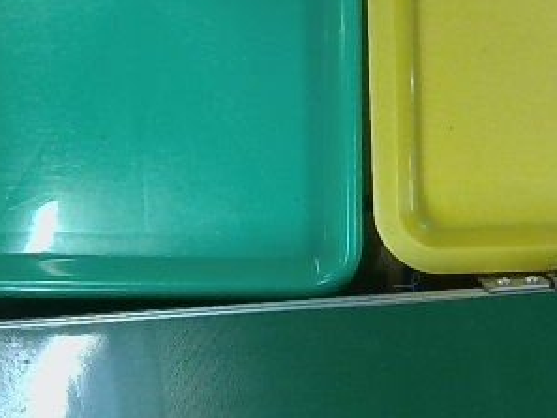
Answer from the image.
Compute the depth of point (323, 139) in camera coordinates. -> 50.5 cm.
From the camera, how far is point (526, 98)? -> 49.1 cm.
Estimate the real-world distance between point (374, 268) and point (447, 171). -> 7.1 cm.
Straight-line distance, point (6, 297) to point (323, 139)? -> 20.1 cm.
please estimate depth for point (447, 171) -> 49.9 cm.
